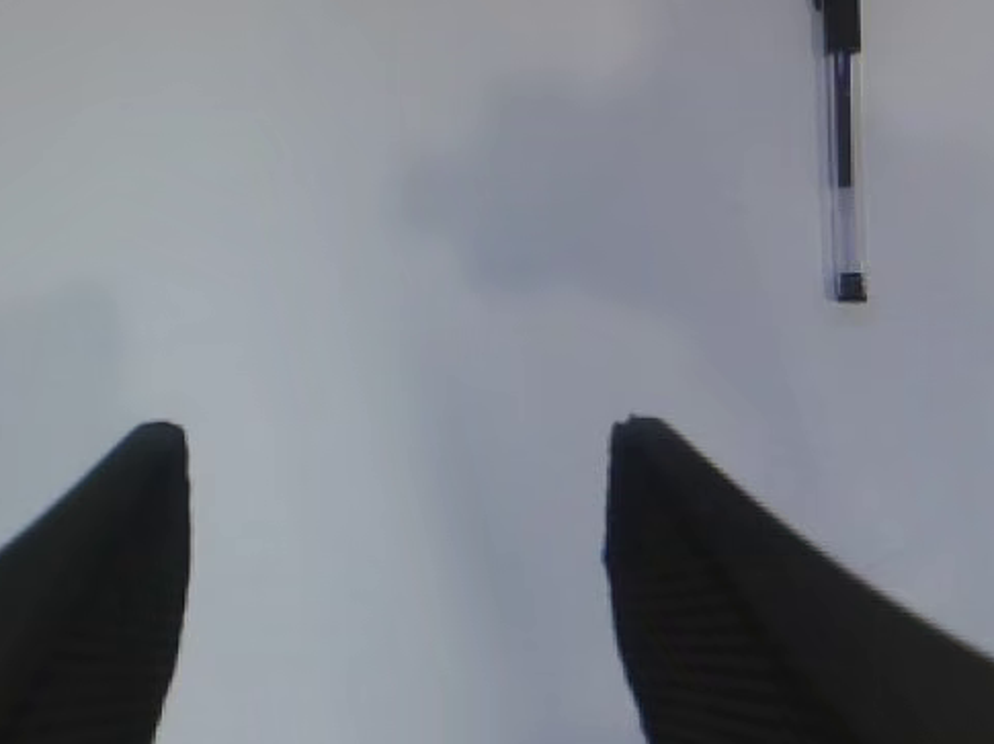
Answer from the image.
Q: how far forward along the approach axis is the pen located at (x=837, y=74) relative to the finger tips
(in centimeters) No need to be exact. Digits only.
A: 23
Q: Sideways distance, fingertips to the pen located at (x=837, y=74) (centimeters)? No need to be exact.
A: right: 15
